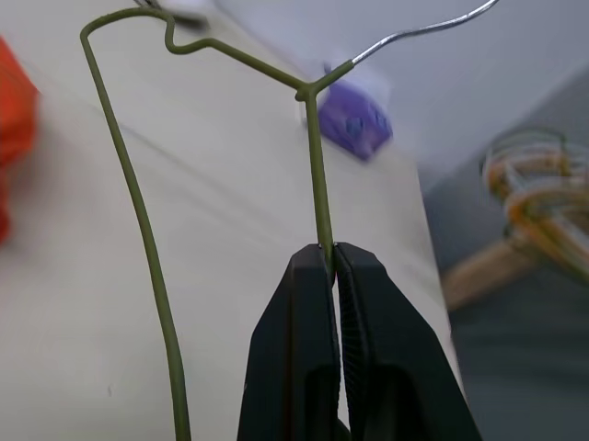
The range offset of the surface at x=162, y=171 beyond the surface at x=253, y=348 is 236 mm.
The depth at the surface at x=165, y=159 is 315 mm.
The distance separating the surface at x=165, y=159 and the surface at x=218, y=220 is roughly 72 mm.
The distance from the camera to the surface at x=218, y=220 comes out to 311 mm.
